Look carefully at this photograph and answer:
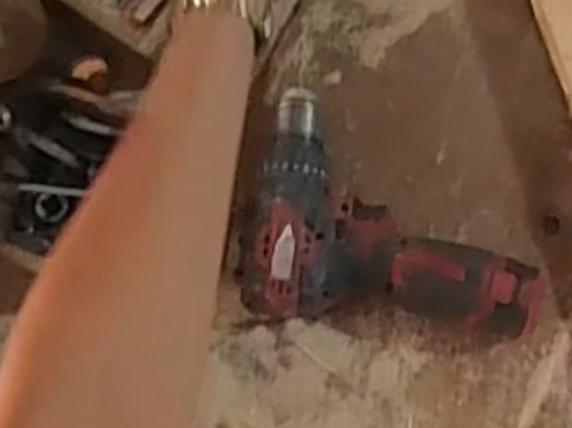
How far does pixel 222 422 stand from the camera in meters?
0.630

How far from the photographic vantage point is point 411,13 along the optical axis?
66.1 cm

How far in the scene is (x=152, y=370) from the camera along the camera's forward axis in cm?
41.5

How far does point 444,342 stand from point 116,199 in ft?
0.918

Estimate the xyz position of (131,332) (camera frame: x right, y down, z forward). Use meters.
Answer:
(-0.067, 0.052, 0.414)

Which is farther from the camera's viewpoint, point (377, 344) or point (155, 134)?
point (377, 344)

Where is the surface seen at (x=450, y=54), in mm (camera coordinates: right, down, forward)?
(115, -112, 654)

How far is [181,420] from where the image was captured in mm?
422

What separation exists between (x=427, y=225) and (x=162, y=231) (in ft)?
0.820

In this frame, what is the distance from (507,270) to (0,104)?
0.328m

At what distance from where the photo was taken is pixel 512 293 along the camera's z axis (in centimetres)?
57.2

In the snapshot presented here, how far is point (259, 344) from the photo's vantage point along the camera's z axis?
635 millimetres

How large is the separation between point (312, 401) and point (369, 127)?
0.625 feet

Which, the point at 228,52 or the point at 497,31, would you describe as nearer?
the point at 228,52

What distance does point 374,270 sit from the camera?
0.595 meters

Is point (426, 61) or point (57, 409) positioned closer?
point (57, 409)

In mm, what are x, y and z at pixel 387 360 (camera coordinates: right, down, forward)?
(68, 98, 625)

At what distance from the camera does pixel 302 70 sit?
2.158 feet

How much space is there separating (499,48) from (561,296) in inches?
7.02

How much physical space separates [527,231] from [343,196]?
13.1 cm

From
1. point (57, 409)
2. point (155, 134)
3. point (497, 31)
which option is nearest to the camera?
point (57, 409)

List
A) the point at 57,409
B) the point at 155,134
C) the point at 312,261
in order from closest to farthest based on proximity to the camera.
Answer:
the point at 57,409 < the point at 155,134 < the point at 312,261

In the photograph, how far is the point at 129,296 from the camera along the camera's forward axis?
420mm
